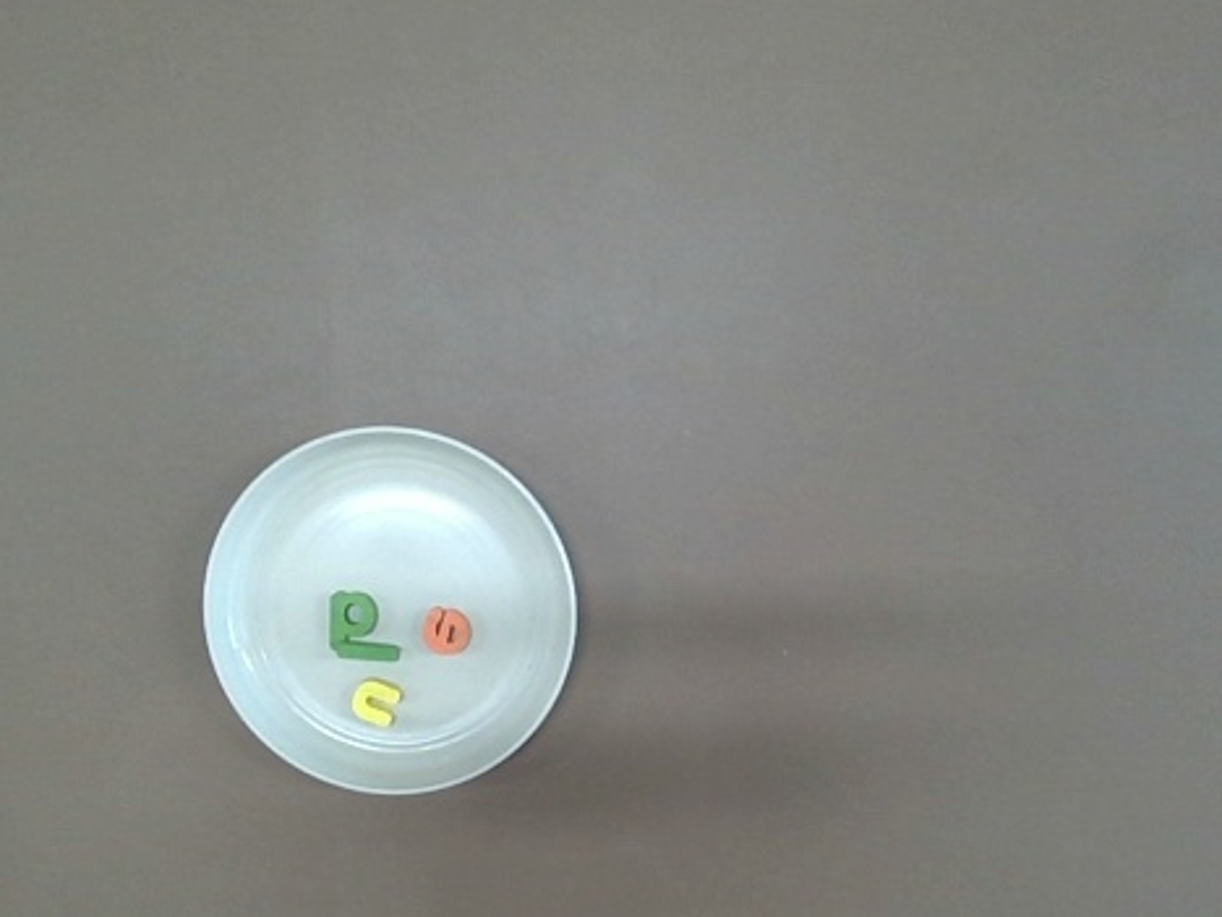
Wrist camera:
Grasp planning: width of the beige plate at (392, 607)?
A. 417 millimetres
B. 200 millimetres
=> B
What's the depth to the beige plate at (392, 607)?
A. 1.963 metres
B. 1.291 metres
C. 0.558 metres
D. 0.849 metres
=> C
